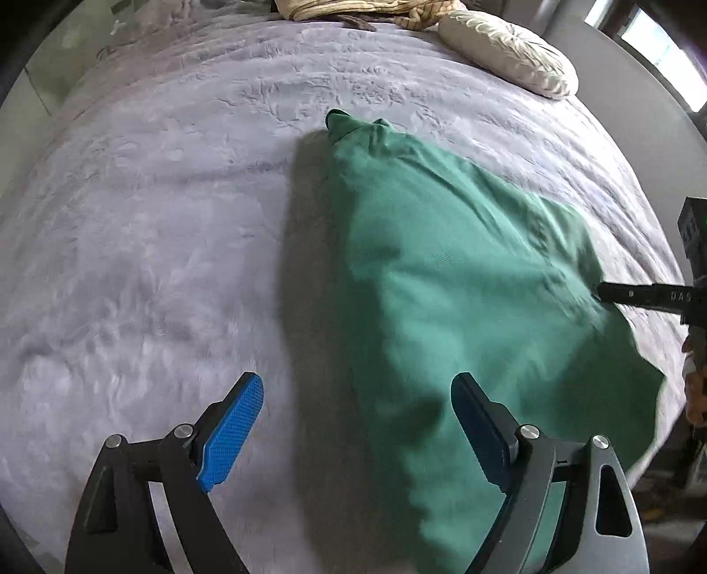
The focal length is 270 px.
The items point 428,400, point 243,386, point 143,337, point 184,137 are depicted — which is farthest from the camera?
point 184,137

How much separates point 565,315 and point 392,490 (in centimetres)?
17.4

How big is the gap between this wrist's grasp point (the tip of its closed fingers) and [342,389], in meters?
0.056

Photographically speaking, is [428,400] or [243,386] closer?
[243,386]

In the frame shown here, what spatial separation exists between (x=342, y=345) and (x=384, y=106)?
282mm

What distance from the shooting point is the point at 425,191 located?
0.175 metres

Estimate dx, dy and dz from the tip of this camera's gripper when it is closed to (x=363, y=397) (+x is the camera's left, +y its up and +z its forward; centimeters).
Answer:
(-0.6, -2.0, 1.5)

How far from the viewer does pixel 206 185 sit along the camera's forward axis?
22.0cm

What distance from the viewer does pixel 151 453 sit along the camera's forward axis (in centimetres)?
5.7

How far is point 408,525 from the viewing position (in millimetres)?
106

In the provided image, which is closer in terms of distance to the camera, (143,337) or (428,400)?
(428,400)

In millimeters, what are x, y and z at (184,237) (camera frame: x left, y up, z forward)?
(147, 54, 201)

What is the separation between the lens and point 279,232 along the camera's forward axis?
215 millimetres

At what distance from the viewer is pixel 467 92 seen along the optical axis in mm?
302

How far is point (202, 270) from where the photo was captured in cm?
19.6

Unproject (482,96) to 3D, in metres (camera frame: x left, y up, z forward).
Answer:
(-0.202, 0.317, 0.304)

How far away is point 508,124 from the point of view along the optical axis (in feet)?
0.955

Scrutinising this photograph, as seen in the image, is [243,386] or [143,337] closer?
[243,386]

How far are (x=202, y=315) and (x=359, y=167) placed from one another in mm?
163

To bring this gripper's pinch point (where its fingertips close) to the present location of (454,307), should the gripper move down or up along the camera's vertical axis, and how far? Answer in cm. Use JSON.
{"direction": "up", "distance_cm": 3.0}

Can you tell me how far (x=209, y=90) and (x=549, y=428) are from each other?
52.6cm

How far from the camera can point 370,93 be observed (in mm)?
276

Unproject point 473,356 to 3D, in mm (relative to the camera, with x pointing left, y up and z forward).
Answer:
(-69, -33, 144)

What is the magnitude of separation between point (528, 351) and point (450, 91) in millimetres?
371

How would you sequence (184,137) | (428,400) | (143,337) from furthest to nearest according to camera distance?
(184,137) > (143,337) > (428,400)

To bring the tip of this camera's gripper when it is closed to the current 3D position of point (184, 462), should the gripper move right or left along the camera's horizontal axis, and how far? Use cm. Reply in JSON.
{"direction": "left", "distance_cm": 4.6}

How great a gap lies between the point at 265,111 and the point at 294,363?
0.284 m
